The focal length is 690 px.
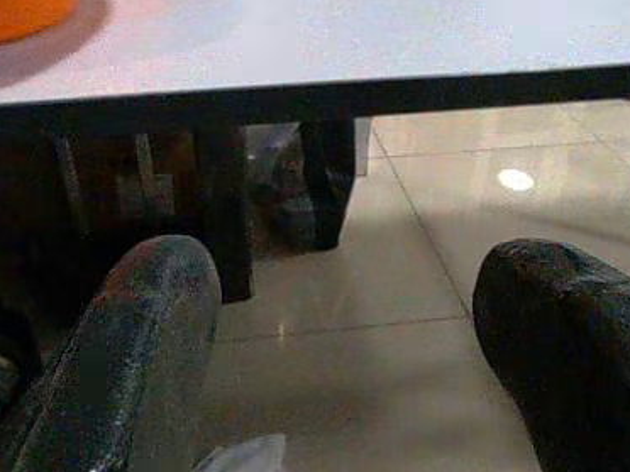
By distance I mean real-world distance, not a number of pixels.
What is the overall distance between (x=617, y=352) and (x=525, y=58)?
24.9 cm

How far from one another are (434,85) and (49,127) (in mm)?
156

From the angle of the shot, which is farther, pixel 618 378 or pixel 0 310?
pixel 0 310

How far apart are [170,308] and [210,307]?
0.024 meters

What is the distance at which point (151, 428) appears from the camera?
6.6 cm

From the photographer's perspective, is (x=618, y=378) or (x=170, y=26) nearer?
(x=618, y=378)

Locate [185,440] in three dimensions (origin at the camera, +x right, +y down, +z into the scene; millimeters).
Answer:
(-15, 24, 81)

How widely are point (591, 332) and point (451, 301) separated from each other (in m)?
1.132

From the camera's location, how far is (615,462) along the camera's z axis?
0.226 ft

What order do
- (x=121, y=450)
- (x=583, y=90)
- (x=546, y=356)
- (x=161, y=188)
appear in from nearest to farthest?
(x=121, y=450) → (x=546, y=356) → (x=583, y=90) → (x=161, y=188)

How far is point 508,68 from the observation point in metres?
0.285

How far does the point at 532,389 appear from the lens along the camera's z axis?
89 mm

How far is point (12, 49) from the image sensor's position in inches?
11.69

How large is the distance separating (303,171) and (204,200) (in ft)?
0.841

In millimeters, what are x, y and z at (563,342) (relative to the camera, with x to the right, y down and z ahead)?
(28, 12, 79)

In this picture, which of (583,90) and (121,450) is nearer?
(121,450)

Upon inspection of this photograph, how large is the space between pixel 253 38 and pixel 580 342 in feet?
0.866

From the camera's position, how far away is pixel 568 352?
0.255 feet

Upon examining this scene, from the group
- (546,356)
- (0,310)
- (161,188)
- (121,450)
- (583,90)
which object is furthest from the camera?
(161,188)

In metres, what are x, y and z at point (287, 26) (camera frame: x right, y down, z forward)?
(-0.014, -0.100, 0.323)

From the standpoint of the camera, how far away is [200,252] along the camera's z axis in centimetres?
9.6

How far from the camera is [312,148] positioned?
1.200 m

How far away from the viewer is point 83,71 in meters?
0.281
